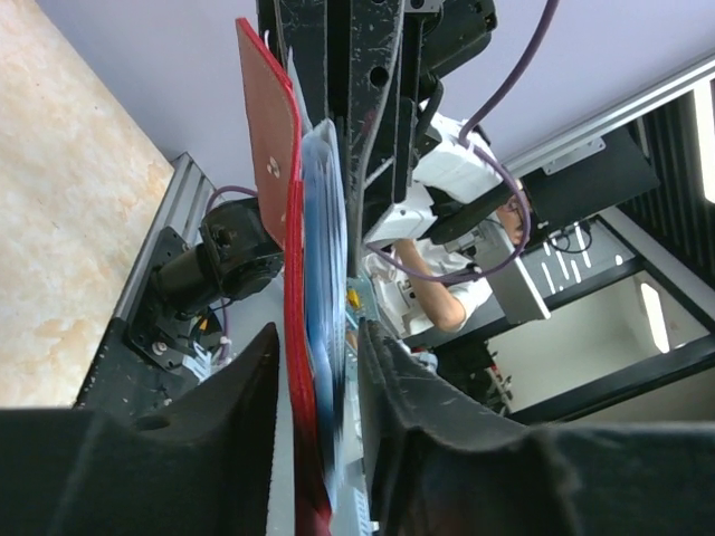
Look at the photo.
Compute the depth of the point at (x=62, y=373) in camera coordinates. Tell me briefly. The camera is separated from the point at (x=62, y=373) by 34.6 cm.
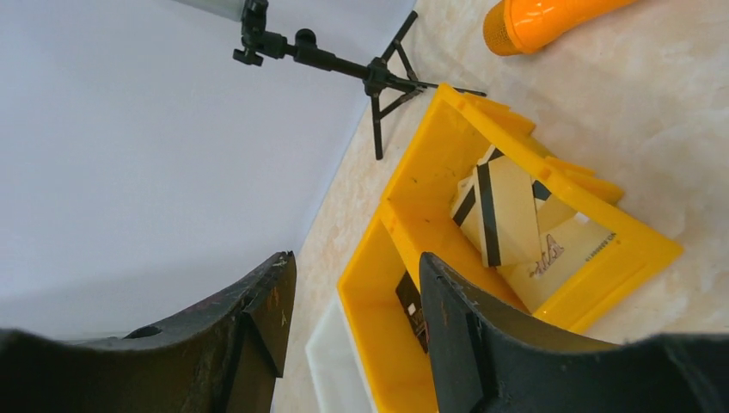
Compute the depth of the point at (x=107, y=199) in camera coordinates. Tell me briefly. The camera is separated from the point at (x=107, y=199) by 57.9 cm.
